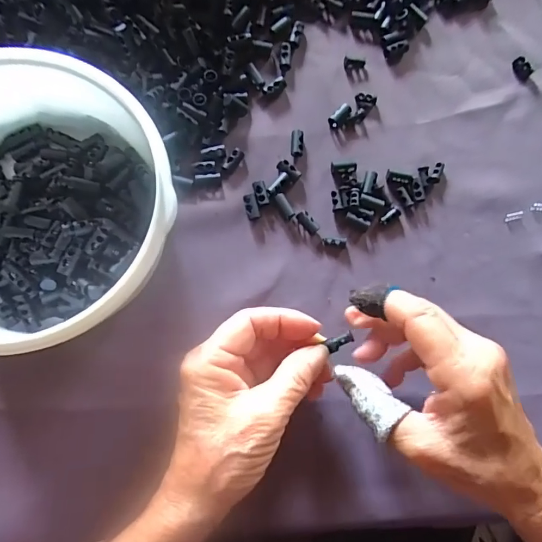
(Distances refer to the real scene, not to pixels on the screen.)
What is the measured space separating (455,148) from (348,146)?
0.084 meters

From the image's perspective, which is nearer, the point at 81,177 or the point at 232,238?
the point at 81,177

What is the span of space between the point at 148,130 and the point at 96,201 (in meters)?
0.062

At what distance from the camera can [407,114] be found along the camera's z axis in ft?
1.106

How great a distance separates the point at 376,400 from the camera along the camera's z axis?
0.231 m

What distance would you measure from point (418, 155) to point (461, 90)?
0.230 ft

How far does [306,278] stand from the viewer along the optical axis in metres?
0.310

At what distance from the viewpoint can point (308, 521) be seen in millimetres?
280

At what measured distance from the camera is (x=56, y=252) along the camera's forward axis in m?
0.264

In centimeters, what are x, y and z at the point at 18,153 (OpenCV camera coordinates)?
(-17.2, -8.0, 29.5)

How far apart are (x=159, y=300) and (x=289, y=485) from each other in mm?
150

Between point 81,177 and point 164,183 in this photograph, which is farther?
point 81,177

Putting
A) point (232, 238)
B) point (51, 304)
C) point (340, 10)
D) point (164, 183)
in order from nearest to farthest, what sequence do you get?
point (164, 183)
point (51, 304)
point (232, 238)
point (340, 10)

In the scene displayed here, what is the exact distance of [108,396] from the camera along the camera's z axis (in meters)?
0.291

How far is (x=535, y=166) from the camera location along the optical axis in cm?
33.7

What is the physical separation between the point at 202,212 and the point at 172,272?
0.047 meters

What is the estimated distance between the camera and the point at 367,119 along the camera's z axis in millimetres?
333

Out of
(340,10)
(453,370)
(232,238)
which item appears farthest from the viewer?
(340,10)

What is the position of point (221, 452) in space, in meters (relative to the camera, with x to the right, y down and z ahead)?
(-0.025, 0.092, 0.220)

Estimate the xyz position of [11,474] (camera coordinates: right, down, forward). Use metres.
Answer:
(-0.165, 0.129, 0.275)

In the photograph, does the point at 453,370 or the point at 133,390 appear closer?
the point at 453,370

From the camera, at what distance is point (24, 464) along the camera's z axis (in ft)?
0.905

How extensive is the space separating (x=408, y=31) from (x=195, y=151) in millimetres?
192
